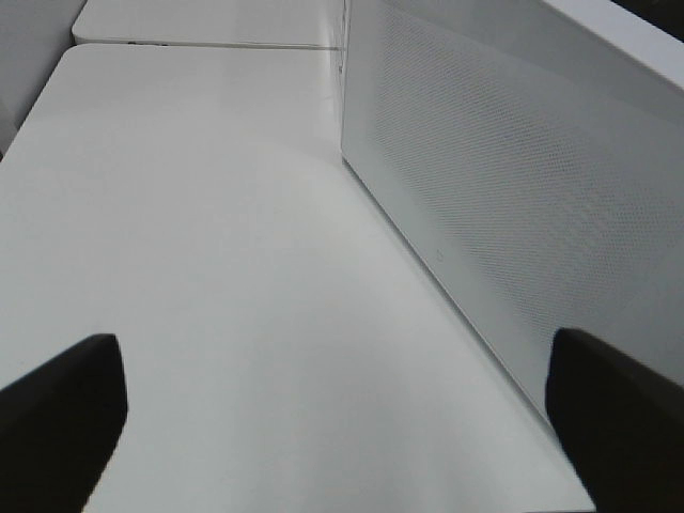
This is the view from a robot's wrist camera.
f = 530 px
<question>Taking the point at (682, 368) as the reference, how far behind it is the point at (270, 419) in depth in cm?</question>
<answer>11.2</answer>
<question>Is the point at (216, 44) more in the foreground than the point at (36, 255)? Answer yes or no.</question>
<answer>No</answer>
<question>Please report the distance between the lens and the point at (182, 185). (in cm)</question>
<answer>50.8</answer>
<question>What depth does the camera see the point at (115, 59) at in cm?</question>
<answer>65.4</answer>
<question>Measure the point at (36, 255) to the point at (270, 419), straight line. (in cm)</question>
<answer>25.0</answer>
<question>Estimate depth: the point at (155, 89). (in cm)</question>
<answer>61.4</answer>
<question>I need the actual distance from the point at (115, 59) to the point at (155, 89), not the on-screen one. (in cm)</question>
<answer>8.8</answer>
